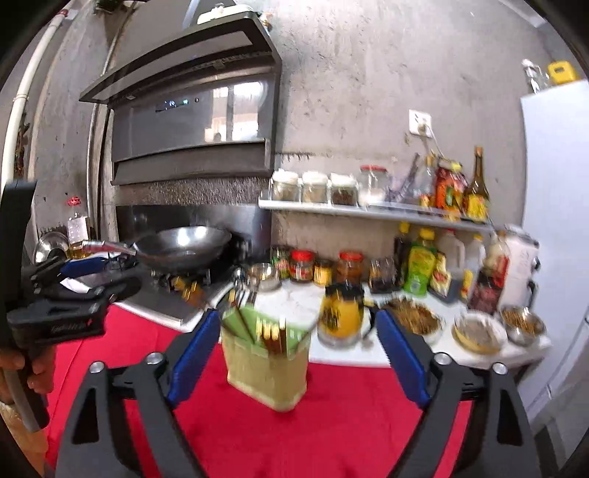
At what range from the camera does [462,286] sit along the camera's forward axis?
646mm

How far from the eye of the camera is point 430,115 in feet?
1.964

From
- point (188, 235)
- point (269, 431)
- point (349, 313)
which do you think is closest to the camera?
point (269, 431)

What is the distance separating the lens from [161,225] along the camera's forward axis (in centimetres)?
91.5

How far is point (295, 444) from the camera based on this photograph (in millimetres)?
247

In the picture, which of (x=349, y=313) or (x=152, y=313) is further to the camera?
(x=152, y=313)

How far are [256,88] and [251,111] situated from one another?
0.310 feet

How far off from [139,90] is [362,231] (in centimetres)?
112.9

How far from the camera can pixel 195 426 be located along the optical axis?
0.252 metres

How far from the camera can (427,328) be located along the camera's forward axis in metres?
0.498

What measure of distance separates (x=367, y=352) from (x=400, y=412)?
18.3cm

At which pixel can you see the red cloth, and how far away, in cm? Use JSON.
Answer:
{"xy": [331, 423], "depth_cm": 28.7}

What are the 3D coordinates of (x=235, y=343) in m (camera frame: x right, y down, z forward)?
(-0.093, 0.138, 0.313)

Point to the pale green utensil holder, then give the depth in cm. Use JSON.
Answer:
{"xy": [267, 371], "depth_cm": 29.8}

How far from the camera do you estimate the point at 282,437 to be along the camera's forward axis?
0.853ft

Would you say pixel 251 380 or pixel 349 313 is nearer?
pixel 251 380

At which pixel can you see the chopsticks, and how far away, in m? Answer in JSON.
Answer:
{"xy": [274, 336], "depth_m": 0.263}

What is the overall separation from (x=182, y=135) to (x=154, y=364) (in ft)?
3.004

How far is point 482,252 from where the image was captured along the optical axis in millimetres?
593

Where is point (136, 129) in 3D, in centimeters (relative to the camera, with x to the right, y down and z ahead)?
(-73.9, -56.2, 73.8)
